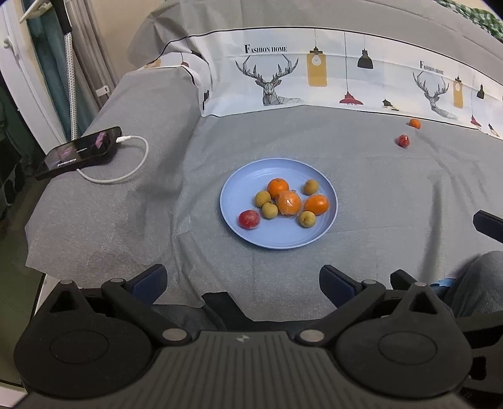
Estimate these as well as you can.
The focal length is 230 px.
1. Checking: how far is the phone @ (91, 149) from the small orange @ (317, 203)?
~35.9 cm.
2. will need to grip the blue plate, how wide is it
~19.8 cm.
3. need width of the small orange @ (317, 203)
~4.0 cm.
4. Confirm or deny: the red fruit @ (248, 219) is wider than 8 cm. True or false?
False.
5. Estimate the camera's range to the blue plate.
~36.9 cm.
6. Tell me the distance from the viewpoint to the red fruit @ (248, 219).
~36.4 cm.
